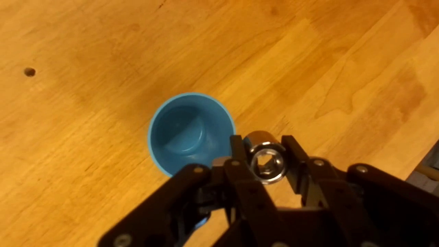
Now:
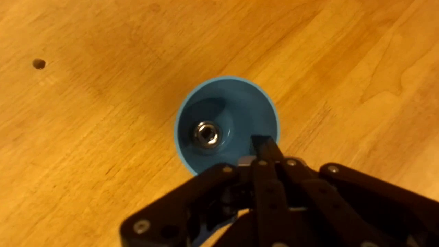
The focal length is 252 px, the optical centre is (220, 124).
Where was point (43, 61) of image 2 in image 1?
[33, 70]
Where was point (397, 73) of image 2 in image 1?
[348, 94]
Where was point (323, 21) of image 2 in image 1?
[285, 46]
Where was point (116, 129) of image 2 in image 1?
[96, 132]
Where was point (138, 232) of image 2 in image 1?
on the gripper
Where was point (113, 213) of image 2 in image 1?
[90, 204]
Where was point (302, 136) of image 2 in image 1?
hidden
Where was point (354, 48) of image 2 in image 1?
[312, 71]
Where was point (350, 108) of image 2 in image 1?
[305, 122]
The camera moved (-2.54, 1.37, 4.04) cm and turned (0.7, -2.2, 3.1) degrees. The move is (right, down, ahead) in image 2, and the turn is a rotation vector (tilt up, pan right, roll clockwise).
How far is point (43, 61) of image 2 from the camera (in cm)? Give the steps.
Match in image 1: (33, 70)
Lens distortion: small
Without the rotation = (33, 70) rotated by (-0.7, 2.2, -3.1) degrees = (46, 84)
Disparity in y = 84 - 61 = 23 px
Pixels from centre = 84 - 124 = -40 px
Depth = (focal length · move down - pixels from centre · move ahead) / disparity = (252 · 1.37 - (-40) · 4.04) / 23 = (345.24 - (-161.6)) / 23 = 506.84 / 23 = 22.0 cm
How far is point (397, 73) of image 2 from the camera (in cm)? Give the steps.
Match in image 1: (348, 94)
Lens distortion: small
Without the rotation = (348, 94) rotated by (-0.7, 2.2, -3.1) degrees = (358, 89)
Disparity in x = 358 - 397 = -39 px
Pixels from centre = 358 - 220 = 138 px
Depth = (focal length · move right - pixels from centre · move ahead) / disparity = (252 · (-2.54) - 138 · 4.04) / (-39) = (-640.08 - 557.52) / (-39) = -1197.6 / (-39) = 30.7 cm
